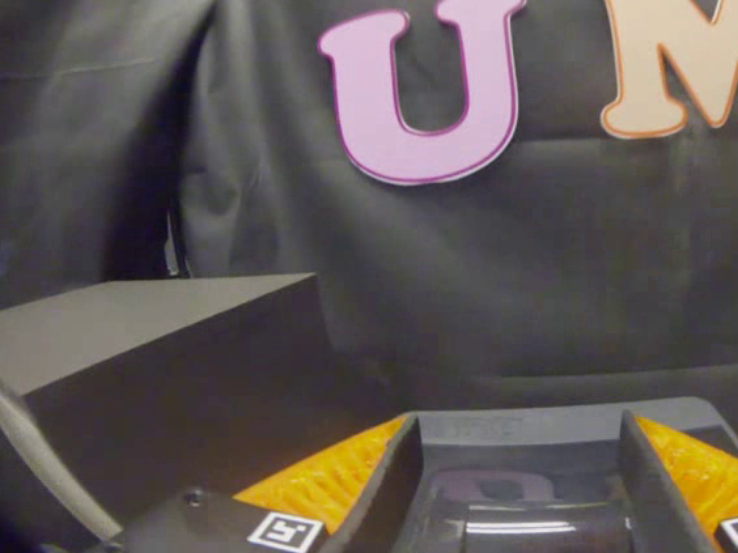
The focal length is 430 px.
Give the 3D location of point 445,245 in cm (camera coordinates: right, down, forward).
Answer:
(10.1, -4.8, 56.4)

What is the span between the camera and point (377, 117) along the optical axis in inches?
21.64

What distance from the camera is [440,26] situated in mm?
476

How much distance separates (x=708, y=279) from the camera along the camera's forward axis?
1.357 feet

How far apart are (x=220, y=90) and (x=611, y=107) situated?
60.3 centimetres

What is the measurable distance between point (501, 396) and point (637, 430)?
1.675 feet

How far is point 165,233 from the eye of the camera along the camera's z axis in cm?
67.2

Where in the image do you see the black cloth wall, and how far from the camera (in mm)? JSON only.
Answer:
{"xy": [679, 266], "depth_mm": 428}

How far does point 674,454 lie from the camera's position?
9.4cm

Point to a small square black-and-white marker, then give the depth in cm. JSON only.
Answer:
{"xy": [285, 532], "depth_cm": 7.7}

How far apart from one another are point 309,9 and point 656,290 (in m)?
0.70

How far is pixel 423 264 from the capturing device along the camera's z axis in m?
0.59

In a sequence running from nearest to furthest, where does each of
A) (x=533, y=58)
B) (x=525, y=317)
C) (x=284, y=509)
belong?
1. (x=284, y=509)
2. (x=533, y=58)
3. (x=525, y=317)

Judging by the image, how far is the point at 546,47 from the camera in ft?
1.39

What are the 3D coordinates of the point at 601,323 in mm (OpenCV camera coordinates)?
(297, 75, 495)

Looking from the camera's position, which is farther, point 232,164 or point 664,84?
point 232,164

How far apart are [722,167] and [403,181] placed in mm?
418

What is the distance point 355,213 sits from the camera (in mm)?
614

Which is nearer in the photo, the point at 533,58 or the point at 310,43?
the point at 533,58
